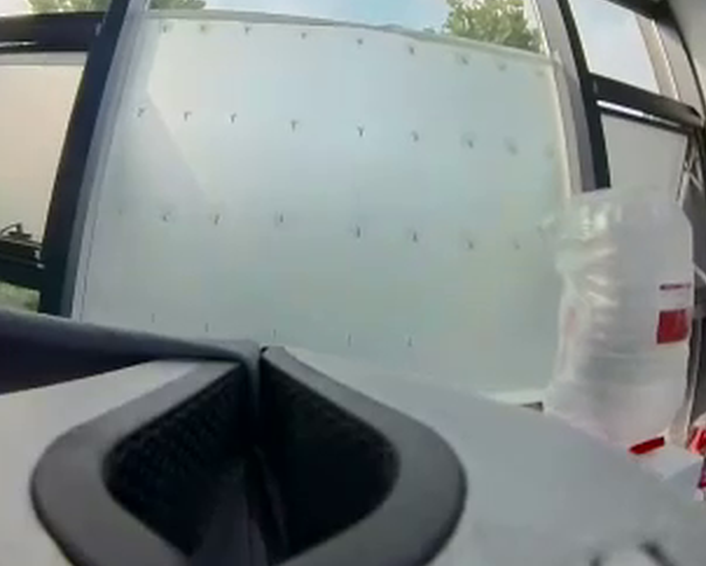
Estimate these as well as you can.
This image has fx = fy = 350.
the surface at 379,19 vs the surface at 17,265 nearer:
The surface at 17,265.
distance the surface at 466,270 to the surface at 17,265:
136.2 cm.
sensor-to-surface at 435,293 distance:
112.7 cm.
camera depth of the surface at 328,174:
102.5 cm.
